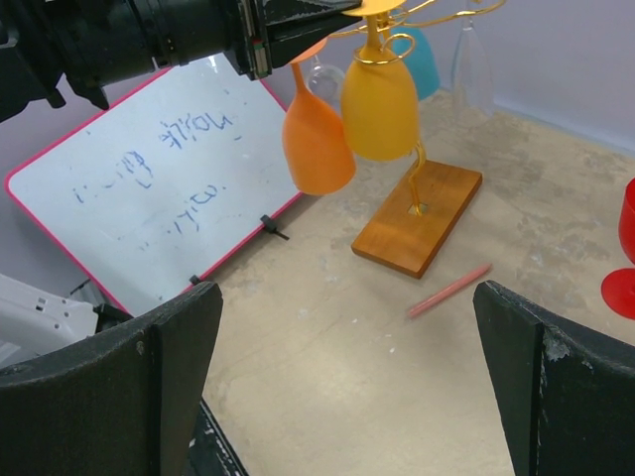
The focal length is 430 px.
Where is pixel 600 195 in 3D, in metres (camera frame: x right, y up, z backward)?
(0.415, 0.062, -0.597)

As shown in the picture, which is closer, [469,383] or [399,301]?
[469,383]

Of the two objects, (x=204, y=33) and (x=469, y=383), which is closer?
(x=204, y=33)

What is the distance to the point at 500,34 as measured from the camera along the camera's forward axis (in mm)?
709

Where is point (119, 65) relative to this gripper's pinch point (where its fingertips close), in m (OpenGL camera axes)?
(-0.145, 0.135, -0.156)

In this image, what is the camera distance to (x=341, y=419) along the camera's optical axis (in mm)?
522

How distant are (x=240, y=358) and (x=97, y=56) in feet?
1.459

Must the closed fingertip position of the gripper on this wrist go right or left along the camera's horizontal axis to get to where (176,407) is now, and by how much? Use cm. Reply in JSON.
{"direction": "left", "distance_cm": 4.7}

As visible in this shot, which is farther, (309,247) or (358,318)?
(309,247)

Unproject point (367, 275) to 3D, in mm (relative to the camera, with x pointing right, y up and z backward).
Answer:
(76, -56, -646)

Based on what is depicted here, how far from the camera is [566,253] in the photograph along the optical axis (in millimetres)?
558

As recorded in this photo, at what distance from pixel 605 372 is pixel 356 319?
0.541 metres

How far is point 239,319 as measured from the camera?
0.673 meters

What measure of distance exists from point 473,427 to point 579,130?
53.1 cm

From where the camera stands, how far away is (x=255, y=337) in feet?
2.108

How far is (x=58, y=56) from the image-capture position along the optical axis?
29.6 centimetres

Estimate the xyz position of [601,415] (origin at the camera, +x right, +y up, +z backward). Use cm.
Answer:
(5.0, -3.1, -7.1)

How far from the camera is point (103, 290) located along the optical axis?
67.9cm

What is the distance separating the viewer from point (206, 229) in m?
0.721

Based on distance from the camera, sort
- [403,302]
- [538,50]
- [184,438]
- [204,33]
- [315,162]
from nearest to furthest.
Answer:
[184,438] → [204,33] → [315,162] → [403,302] → [538,50]

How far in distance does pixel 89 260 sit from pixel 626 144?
85.3 centimetres

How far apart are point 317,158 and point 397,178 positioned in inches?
12.45

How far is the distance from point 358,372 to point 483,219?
29.7 centimetres

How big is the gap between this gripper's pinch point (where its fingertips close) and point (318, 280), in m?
0.524

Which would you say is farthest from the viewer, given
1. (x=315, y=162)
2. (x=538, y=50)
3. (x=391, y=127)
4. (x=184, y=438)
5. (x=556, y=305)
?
(x=538, y=50)

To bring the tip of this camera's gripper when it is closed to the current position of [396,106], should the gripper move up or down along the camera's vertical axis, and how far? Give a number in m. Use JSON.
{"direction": "up", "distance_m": 0.143}

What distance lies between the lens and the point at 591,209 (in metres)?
0.586
